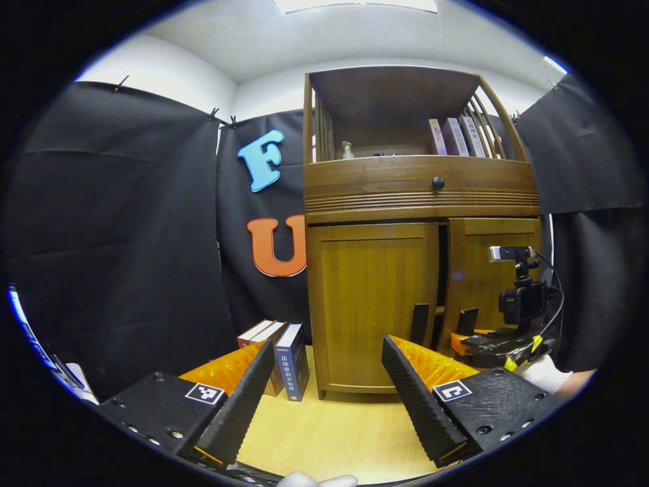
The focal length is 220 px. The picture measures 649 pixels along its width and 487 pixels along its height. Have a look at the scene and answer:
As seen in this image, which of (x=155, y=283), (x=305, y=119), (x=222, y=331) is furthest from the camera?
(x=222, y=331)

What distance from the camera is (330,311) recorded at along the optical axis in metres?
0.429

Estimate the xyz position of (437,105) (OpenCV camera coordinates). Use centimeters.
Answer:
(39.2, -56.0, 53.8)

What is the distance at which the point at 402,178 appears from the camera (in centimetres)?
38.0

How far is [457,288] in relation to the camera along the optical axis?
1.155ft

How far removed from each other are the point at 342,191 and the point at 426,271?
0.239 metres

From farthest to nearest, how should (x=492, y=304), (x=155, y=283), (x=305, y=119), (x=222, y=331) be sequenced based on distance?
(x=222, y=331) → (x=155, y=283) → (x=305, y=119) → (x=492, y=304)

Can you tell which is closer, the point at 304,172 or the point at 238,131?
the point at 304,172

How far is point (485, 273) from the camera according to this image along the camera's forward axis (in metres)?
0.340

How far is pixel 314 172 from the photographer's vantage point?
0.422m

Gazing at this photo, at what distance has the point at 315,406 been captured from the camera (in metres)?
0.442

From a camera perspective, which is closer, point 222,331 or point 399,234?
point 399,234

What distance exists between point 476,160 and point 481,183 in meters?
0.059

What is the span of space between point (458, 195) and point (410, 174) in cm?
10.5

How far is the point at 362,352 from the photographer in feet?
1.376

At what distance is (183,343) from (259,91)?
158.4 cm

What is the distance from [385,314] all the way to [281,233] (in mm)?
640

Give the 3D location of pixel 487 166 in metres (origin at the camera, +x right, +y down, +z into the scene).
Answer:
(0.339, -0.186, 0.329)

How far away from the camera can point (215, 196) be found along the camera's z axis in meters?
0.921

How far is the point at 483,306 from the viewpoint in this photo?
0.340 meters

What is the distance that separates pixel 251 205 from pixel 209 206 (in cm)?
20.4

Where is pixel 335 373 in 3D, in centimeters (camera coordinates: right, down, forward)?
(2.5, 36.1, 44.0)

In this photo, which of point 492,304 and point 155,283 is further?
point 155,283
